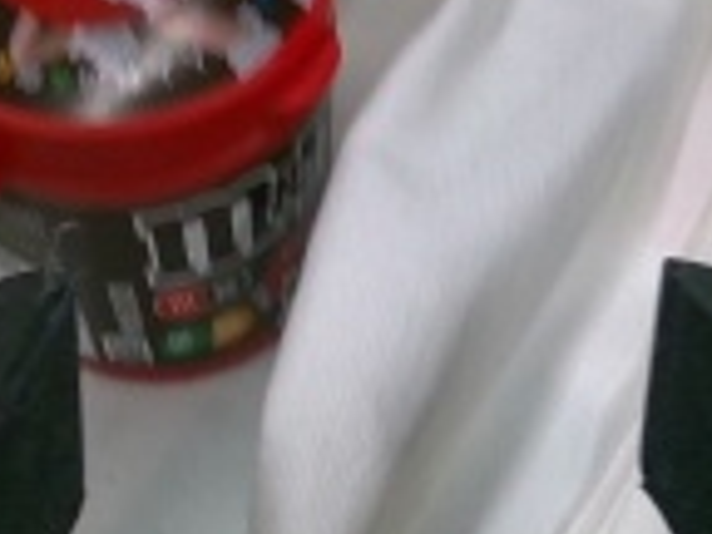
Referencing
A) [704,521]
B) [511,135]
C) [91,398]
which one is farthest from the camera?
[91,398]

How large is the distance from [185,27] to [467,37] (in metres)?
0.051

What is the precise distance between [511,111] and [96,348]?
8.1cm

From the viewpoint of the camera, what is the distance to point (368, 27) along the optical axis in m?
0.242

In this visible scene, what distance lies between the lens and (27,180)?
14.3 centimetres

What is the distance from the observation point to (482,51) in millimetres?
175

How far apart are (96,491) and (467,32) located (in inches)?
3.96

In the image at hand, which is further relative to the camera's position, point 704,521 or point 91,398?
point 91,398

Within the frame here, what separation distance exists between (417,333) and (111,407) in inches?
3.25

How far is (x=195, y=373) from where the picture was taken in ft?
0.635

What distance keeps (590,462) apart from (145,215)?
8.0 cm

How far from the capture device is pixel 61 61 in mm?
139

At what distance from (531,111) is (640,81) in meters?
0.025

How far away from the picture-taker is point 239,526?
7.24 inches

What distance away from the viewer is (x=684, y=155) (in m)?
0.199

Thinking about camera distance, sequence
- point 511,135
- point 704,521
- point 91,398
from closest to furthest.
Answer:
point 704,521 → point 511,135 → point 91,398

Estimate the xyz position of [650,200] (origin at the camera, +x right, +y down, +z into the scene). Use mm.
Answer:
(51, -12, 193)

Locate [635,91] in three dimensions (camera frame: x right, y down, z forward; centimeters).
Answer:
(4.6, -2.9, 18.3)

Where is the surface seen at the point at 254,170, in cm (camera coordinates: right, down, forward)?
(-1.5, -1.4, 15.3)

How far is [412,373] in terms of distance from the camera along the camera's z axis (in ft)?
0.426

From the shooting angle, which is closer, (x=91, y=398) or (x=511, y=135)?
(x=511, y=135)

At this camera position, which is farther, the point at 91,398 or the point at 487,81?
the point at 91,398

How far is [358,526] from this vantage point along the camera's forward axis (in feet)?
0.369
